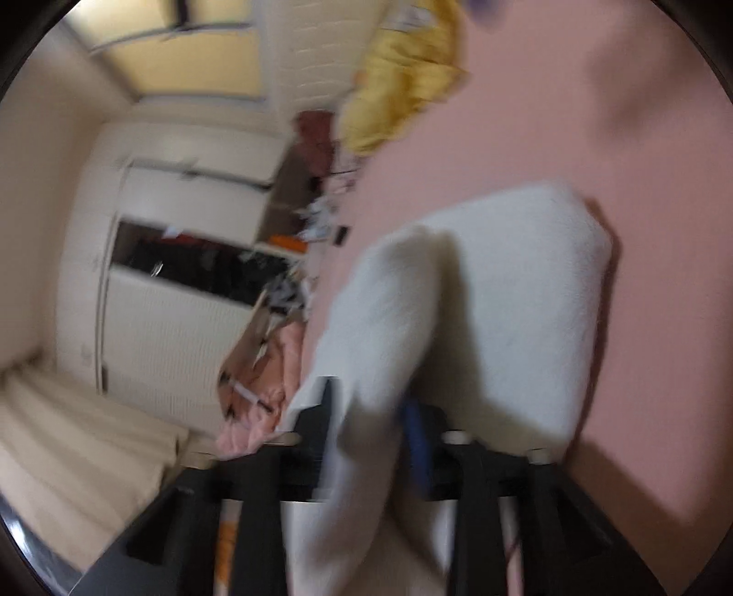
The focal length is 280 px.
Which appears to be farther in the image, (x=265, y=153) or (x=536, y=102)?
(x=265, y=153)

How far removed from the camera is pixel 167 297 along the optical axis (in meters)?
1.363

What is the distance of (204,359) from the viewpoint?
1476 millimetres

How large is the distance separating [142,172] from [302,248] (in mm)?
1170

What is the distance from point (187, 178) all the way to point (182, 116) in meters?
0.421

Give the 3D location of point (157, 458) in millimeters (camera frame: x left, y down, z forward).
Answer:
(1149, 800, 1086)

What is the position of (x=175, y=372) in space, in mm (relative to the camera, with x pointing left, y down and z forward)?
(1178, 369, 1439)

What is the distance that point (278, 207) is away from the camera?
1549mm

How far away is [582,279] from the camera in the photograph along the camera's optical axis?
82 millimetres

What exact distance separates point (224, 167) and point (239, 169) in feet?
0.318

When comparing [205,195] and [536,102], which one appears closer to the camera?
[536,102]

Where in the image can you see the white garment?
(481, 294)

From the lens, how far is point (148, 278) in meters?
1.314

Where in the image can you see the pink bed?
(642,138)

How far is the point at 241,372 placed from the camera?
1102mm

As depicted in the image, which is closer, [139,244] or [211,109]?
[211,109]

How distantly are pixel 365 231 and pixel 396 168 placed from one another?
0.466 feet

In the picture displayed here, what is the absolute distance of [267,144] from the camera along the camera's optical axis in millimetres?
1319

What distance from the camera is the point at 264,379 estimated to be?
3.444ft
